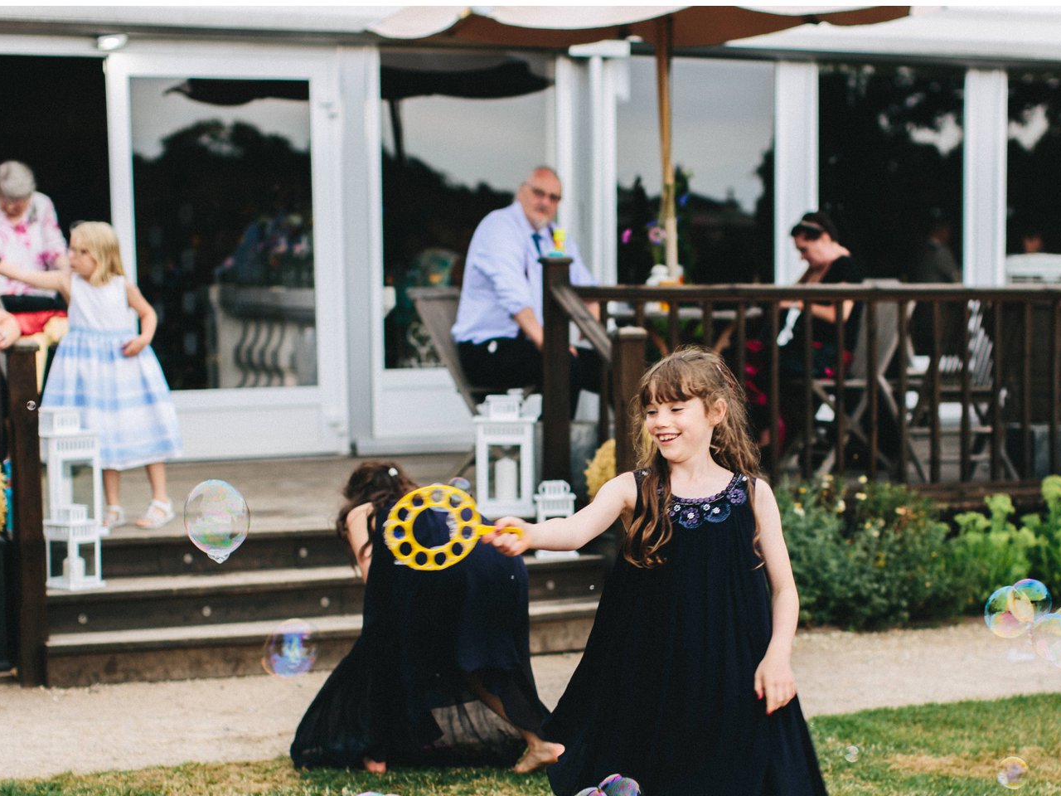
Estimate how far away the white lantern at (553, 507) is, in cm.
784.0
